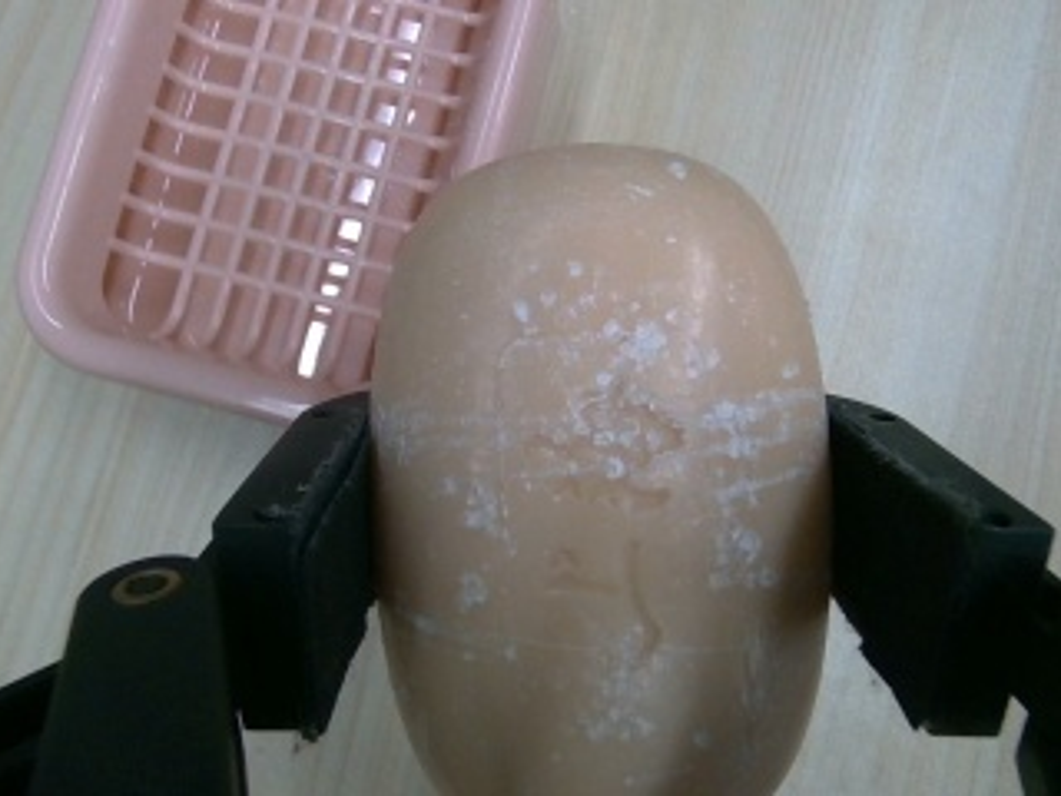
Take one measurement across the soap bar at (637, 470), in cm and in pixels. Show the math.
Real span ~ 5.1 cm
Endpoints: (376, 470), (827, 470)
Apparent span = 827 - 376 = 451 px
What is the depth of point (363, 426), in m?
0.086
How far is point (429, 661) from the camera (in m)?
0.078
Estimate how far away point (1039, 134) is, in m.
0.169
